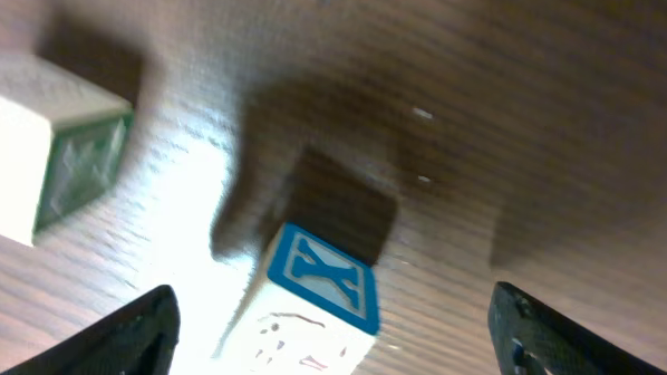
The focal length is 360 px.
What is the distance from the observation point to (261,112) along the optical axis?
0.09m

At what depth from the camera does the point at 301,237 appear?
101 millimetres

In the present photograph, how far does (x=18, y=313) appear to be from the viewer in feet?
0.39

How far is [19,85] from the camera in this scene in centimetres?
7.7

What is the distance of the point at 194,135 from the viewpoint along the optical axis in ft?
0.32

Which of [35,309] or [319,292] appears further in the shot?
[35,309]

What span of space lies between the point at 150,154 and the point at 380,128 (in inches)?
2.51

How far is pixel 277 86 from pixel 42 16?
6.1 centimetres

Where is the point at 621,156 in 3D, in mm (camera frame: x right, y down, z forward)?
(75, -8, 95)

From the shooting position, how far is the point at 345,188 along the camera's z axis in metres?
0.10

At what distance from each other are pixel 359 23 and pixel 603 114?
6.6 cm

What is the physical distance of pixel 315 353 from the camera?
0.274ft

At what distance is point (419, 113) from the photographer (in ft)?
0.30

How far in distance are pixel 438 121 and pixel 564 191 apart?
0.132 feet

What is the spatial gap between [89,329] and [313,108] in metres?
0.07

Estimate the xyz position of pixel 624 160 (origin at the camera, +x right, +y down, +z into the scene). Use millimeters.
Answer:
(76, -7, 95)

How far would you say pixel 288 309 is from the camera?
0.08m

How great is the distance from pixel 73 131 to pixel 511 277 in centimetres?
12.0

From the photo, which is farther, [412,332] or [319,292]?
[412,332]

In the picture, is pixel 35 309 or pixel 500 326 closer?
pixel 500 326

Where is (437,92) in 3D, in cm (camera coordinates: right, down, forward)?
(2.6, -2.4, 9.1)
